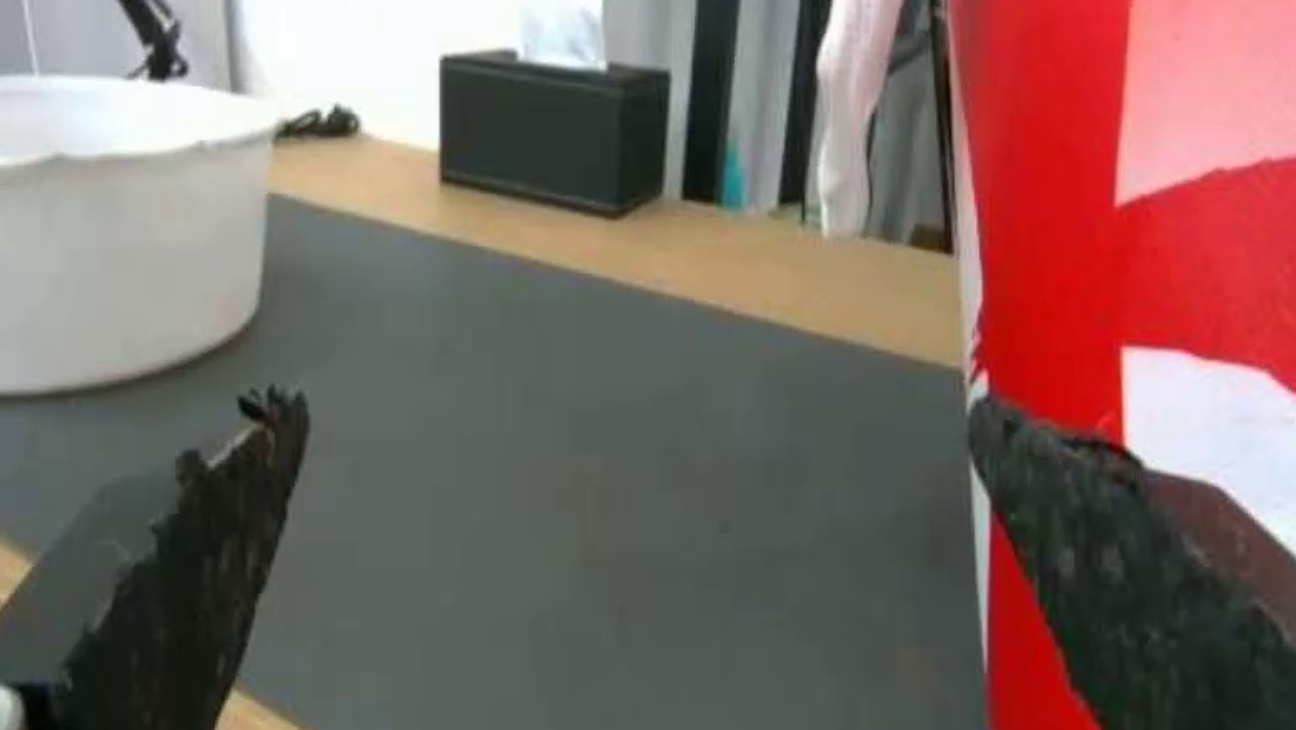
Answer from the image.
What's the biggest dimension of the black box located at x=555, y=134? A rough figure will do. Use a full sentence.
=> The object referred to as the black box located at x=555, y=134 is roughly 9 inches long.
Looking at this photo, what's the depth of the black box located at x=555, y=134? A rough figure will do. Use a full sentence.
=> The black box located at x=555, y=134 sits 30 inches from the camera.
